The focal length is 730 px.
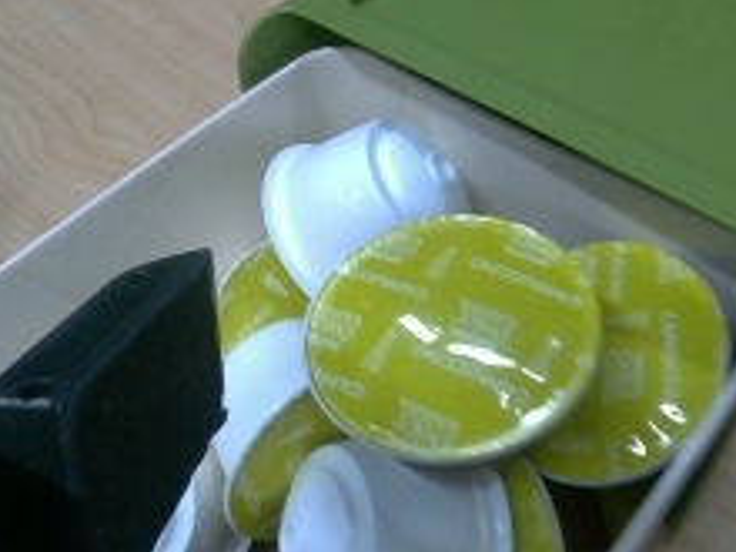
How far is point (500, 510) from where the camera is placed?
141mm

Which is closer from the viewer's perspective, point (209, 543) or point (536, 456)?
point (536, 456)

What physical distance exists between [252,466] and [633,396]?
77mm

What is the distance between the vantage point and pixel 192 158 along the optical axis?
0.591ft

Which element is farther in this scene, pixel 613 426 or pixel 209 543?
pixel 209 543

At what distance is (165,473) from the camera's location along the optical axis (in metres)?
0.078

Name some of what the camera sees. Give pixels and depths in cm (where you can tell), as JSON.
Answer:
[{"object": "foil-topped capsule", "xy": [453, 339], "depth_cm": 12.6}, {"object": "green box", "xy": [677, 11], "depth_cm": 16.5}, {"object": "tray", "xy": [58, 299]}]

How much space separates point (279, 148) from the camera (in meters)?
0.196

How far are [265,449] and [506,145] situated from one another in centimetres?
8.5

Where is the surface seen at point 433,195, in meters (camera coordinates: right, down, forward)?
(0.015, -0.018, 0.166)

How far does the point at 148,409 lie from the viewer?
0.074 metres

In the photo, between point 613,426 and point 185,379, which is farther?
point 613,426

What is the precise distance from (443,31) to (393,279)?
0.069 m

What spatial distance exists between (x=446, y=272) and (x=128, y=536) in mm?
79

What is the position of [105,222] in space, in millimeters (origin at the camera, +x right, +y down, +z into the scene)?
(-60, -12, 173)

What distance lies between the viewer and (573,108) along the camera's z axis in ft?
0.485

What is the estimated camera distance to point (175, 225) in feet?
0.609

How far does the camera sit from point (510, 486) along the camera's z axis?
0.142 m
